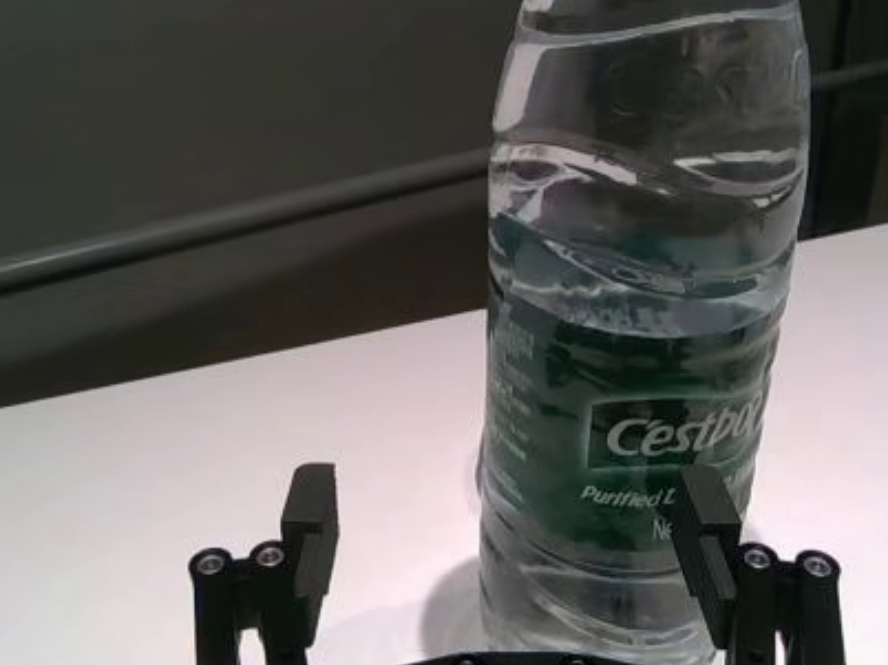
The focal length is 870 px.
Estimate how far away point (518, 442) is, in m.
0.175
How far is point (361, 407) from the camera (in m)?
0.357
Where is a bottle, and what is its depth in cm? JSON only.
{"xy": [648, 173], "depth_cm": 14.2}
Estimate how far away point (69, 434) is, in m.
0.341
